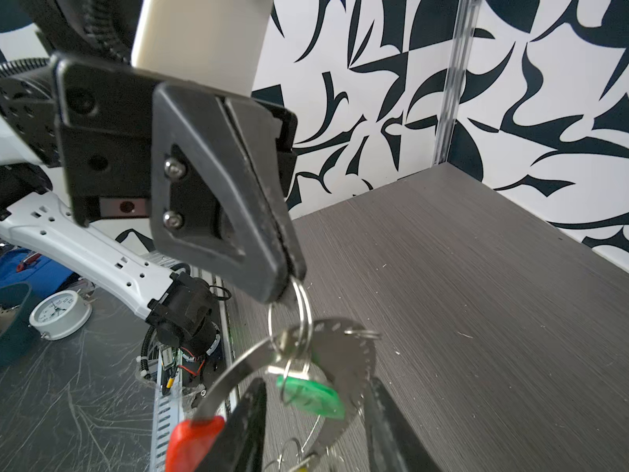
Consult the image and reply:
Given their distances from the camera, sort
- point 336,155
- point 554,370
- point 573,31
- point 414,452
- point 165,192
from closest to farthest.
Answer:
point 414,452 < point 165,192 < point 554,370 < point 573,31 < point 336,155

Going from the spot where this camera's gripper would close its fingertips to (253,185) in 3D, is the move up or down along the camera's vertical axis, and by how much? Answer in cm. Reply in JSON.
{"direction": "up", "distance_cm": 6.7}

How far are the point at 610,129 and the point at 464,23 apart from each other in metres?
0.380

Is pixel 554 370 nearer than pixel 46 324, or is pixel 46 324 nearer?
pixel 554 370

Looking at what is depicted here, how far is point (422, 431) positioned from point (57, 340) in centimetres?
68.5

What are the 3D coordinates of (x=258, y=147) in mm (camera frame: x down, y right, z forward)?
(-31, -21, 98)

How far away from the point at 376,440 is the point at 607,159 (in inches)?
27.24

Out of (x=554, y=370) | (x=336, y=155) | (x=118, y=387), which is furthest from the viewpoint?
(x=336, y=155)

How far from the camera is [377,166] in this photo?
809mm

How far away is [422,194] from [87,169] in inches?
28.50

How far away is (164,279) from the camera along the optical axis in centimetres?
38.8

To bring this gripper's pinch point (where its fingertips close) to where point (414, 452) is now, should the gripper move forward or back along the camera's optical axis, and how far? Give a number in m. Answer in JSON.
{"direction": "back", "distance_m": 0.034}

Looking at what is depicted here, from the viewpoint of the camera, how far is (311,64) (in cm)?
58.6

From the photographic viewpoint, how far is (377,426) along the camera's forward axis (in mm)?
74

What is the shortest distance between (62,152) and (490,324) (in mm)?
545

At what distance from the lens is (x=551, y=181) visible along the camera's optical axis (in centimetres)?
58.2

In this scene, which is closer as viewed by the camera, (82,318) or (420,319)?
(420,319)

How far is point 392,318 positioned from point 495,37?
63.9 cm

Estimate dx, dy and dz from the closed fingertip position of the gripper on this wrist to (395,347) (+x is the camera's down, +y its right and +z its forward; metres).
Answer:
(0.122, 0.135, 0.342)

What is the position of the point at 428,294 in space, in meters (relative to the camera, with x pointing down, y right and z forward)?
(0.104, 0.215, 0.498)

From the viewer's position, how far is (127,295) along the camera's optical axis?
36.1 centimetres

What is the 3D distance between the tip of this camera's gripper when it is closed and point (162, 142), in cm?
10.0

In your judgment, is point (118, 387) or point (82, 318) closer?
point (118, 387)

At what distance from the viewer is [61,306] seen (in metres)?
0.537

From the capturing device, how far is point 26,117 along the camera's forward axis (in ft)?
0.619

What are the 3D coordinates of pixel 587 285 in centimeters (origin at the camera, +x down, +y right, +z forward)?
(8.3, 49.0, 46.9)

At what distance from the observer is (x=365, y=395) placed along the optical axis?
9.2cm
